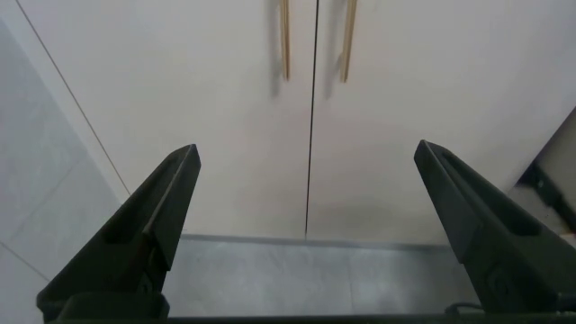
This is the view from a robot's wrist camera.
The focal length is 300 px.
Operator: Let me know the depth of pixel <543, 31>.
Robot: 37.5 centimeters
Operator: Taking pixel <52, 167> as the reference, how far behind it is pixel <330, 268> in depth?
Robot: 29.1 centimeters
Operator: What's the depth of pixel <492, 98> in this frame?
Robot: 44.5 centimeters
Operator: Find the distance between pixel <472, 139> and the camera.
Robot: 50.1 centimeters
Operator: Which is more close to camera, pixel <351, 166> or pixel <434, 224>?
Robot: pixel <351, 166>
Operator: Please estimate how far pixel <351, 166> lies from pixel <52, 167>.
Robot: 53.3 centimeters
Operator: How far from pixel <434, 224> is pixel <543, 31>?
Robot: 43.2 centimeters
